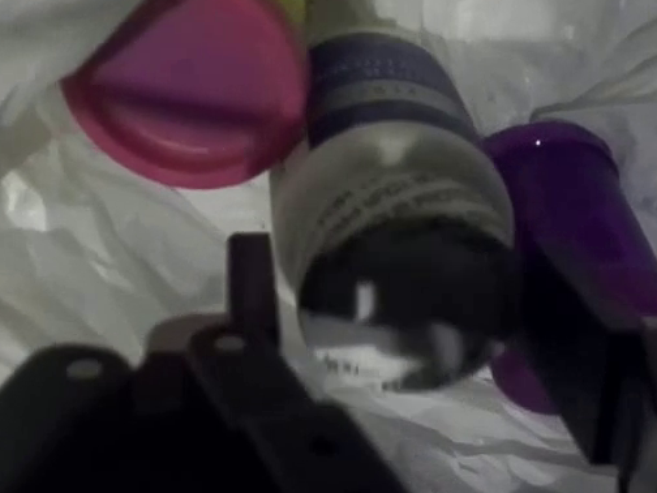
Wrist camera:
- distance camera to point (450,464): 12.1 inches.
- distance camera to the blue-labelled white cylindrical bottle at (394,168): 7.1 inches.
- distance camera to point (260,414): 4.1 inches.
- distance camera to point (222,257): 10.2 inches.
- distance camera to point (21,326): 8.0 inches.
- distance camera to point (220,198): 9.9 inches.
